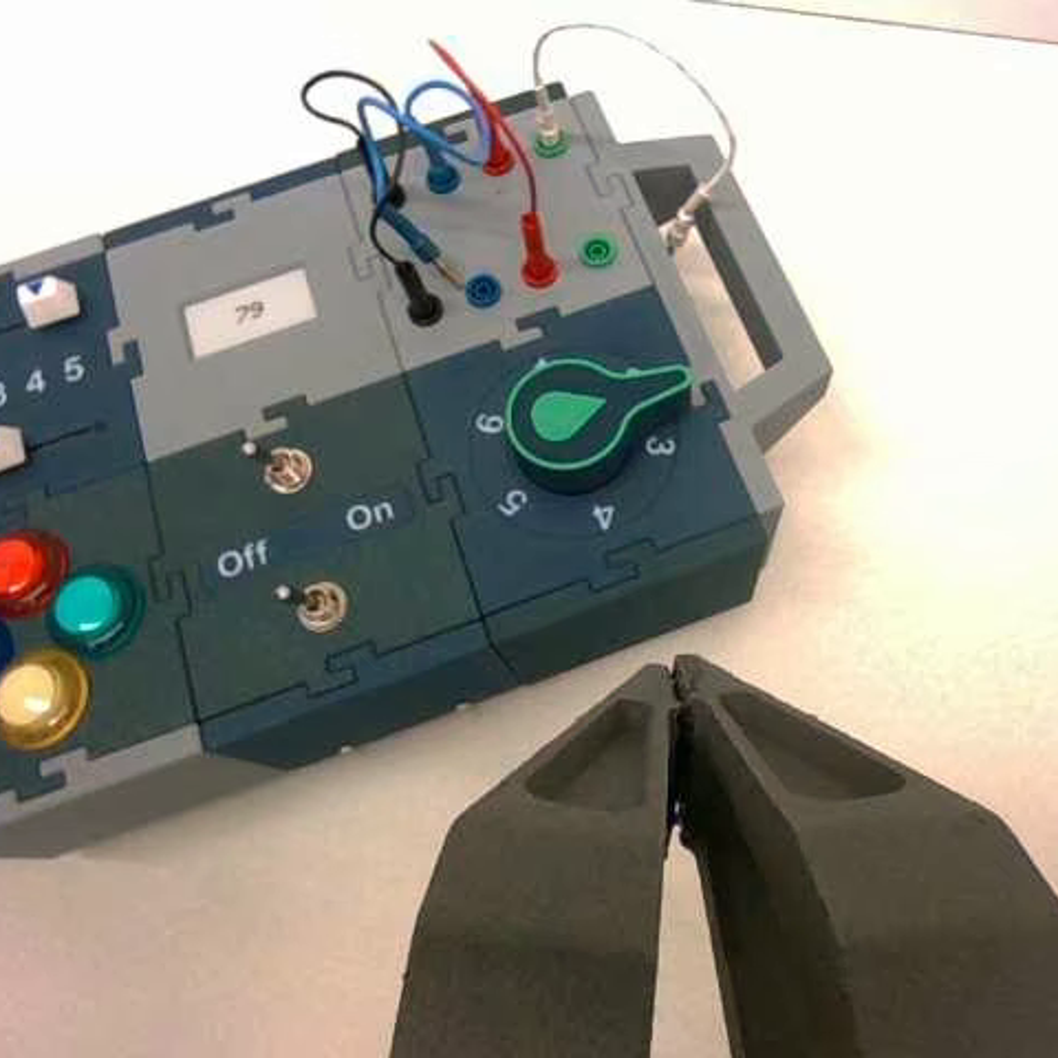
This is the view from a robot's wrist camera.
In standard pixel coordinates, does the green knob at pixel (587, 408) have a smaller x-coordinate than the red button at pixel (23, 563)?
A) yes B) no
B
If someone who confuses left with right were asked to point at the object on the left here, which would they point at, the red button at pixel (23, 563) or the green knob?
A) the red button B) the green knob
B
